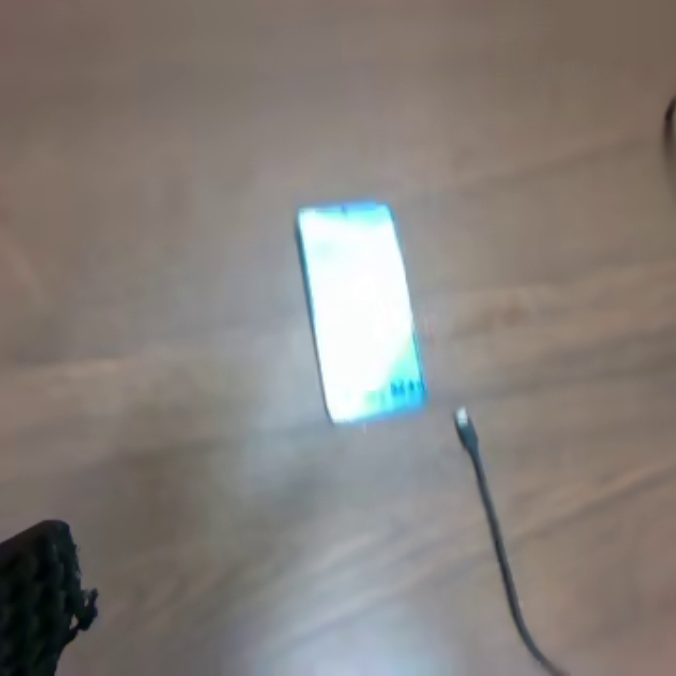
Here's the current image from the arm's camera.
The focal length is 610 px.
The lateral shift required before the jaws line up with the phone at column 357, row 288 is 1.5cm left.
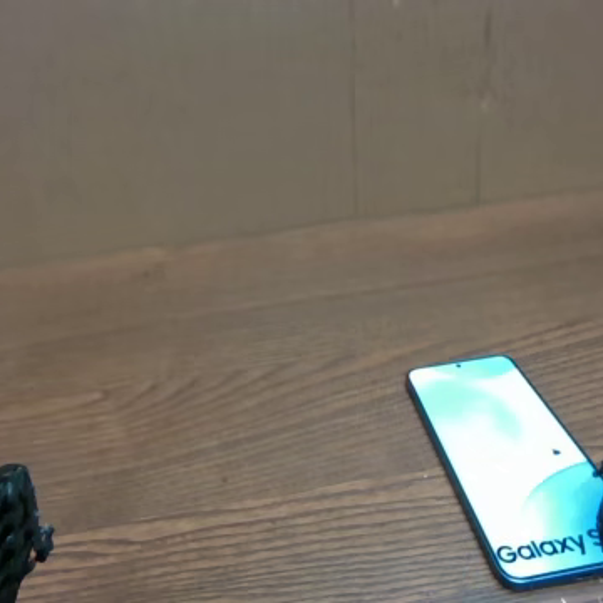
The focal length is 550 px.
The lateral shift required before the jaws line up with the phone at column 530, row 488 is 11.7cm right.
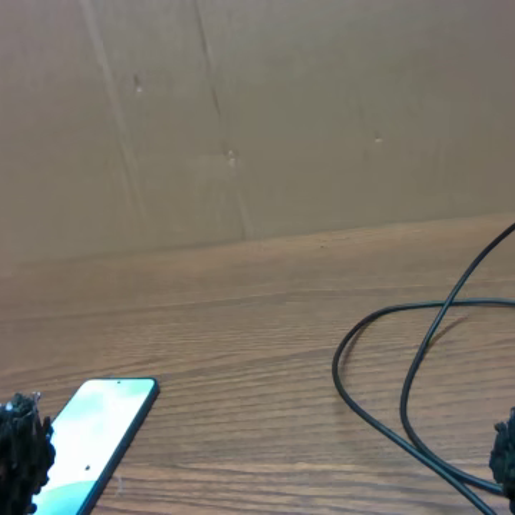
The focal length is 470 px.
The lateral shift required before the jaws line up with the phone at column 103, row 414 is 14.4cm left.
